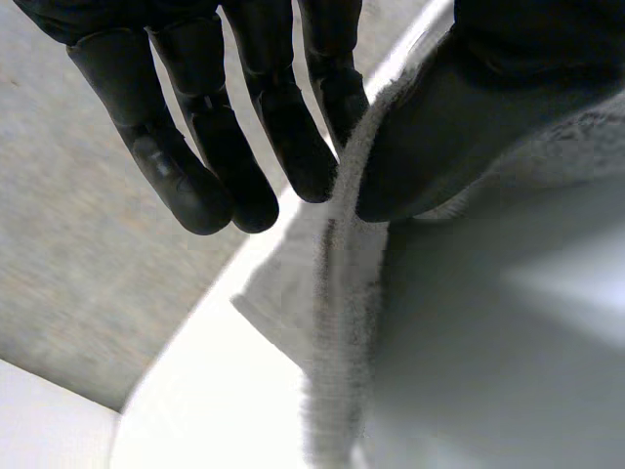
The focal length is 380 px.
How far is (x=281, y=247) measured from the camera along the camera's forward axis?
17.76 inches

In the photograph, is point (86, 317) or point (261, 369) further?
point (86, 317)

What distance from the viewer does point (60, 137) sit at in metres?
0.52

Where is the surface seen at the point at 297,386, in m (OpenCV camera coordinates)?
(-0.010, 0.097, 0.249)

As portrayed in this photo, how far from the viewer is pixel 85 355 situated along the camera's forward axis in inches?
22.71

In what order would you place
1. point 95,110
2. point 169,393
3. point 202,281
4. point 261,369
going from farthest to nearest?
point 202,281
point 95,110
point 169,393
point 261,369

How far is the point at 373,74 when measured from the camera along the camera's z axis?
0.66 m

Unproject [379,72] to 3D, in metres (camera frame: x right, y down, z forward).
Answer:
(0.109, -0.273, 0.632)

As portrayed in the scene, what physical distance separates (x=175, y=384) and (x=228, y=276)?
171 mm

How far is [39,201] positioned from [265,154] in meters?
0.33

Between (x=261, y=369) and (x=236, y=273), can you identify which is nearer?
(x=261, y=369)

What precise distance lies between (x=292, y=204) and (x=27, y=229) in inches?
14.49

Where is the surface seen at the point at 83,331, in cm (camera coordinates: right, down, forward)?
(-34.5, 14.1, 57.0)

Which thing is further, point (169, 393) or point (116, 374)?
point (116, 374)

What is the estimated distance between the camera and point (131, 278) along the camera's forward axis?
22.89 inches

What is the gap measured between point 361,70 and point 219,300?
449 millimetres

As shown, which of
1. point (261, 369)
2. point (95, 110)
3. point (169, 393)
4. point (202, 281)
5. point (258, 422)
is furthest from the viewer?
point (202, 281)

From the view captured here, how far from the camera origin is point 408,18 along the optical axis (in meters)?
0.67

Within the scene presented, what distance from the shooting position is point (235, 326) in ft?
1.34

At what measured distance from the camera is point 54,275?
54.6 centimetres

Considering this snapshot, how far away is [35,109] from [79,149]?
6.9cm

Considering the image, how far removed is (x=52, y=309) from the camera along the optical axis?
552 millimetres

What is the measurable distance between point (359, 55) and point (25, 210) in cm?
56.3
